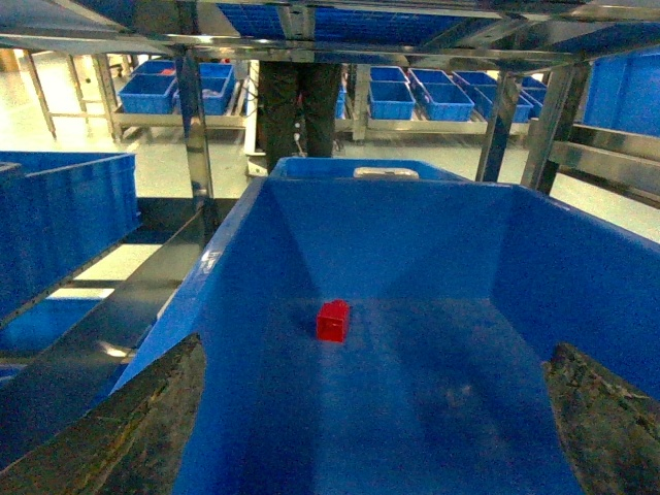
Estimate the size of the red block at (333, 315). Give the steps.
True size ~ 4.8 cm
Opposite edges: (333, 301), (333, 340)
Size in the image = 340 - 301 = 39 px
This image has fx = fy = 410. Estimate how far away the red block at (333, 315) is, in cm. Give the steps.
Distance from the camera = focal length * true size / size in the image = 410 * 4.8 / 39 = 50.5 cm
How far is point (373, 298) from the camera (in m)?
0.577
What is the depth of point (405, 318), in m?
0.534
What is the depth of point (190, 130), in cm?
86.1
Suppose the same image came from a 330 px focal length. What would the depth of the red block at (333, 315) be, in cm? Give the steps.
Distance from the camera = focal length * true size / size in the image = 330 * 4.8 / 39 = 40.6 cm
